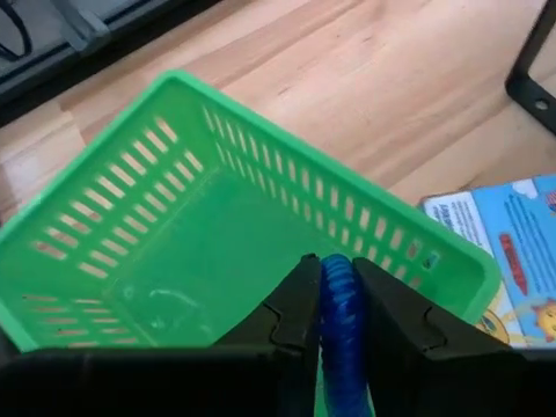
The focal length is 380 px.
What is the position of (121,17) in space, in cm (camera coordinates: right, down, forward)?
(-10.0, -12.2, 24.7)

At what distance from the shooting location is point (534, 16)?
0.211 m

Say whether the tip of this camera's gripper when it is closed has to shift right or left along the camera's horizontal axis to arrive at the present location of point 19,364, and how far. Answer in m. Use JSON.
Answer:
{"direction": "left", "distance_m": 0.042}

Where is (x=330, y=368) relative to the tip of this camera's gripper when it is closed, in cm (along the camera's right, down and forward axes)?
(-0.5, 1.7, -2.2)

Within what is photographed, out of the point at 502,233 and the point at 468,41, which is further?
the point at 468,41

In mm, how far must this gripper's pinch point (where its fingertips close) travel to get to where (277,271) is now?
71

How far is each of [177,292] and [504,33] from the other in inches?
9.12

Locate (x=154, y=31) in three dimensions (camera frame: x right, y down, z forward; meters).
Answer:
(-0.082, -0.118, 0.256)

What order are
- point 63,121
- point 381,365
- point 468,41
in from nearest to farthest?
point 381,365
point 468,41
point 63,121

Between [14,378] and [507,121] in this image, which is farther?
[507,121]

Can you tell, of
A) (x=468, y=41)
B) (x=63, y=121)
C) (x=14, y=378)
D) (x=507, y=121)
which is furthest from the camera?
(x=63, y=121)

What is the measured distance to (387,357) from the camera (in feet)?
0.236

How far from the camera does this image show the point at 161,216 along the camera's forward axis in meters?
0.192

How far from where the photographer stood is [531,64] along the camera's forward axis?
18.3 cm

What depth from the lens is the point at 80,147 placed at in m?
0.232

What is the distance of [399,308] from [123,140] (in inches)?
5.19

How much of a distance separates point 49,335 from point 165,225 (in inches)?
2.74

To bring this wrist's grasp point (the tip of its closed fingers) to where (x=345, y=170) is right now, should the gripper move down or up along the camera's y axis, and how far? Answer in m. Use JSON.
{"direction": "up", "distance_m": 0.033}

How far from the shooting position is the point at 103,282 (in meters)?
0.180

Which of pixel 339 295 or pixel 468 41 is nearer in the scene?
pixel 339 295

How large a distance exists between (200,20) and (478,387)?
275 millimetres

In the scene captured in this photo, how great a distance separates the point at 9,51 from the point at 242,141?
1.871 m

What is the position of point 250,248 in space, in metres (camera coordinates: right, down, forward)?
(-0.013, 0.019, 0.184)

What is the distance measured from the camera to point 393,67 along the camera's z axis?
214 mm

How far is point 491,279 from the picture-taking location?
10.3 centimetres

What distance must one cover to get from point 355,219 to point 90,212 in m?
0.111

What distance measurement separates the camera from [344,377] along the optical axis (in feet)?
0.280
